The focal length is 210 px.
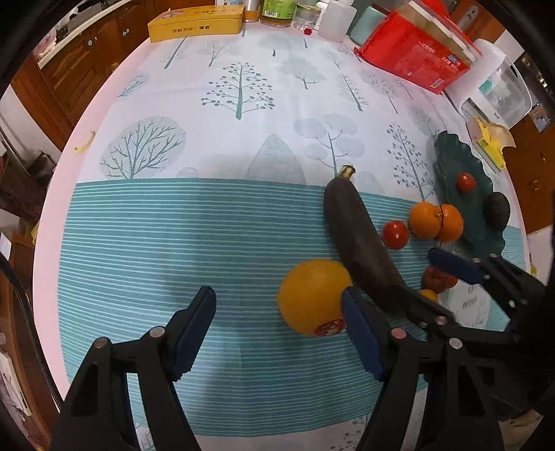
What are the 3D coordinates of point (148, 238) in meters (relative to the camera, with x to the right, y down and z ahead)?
(-0.105, 0.003, 0.153)

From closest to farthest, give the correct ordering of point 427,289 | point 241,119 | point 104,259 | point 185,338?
point 185,338, point 104,259, point 427,289, point 241,119

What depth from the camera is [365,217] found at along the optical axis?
16.0 centimetres

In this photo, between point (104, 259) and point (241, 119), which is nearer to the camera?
point (104, 259)

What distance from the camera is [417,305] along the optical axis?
11.1 centimetres

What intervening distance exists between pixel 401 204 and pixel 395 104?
208 mm

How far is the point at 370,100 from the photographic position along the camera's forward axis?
0.840 feet

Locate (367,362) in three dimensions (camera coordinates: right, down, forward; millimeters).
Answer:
(38, 53, 72)

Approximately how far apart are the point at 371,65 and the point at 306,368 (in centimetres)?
52.0

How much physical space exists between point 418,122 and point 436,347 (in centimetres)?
36.9

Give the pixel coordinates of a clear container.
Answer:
[500,93]

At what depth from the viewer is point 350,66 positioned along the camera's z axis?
0.28 meters

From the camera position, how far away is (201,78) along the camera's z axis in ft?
0.69

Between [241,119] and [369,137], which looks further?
[369,137]

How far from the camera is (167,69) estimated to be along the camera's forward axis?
0.682 feet

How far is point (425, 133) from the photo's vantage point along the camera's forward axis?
0.27m

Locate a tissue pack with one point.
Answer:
(489, 146)

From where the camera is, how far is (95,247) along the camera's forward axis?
14.0 centimetres

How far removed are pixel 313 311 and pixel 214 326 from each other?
7.8cm

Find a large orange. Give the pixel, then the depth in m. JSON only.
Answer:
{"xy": [312, 298], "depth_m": 0.121}
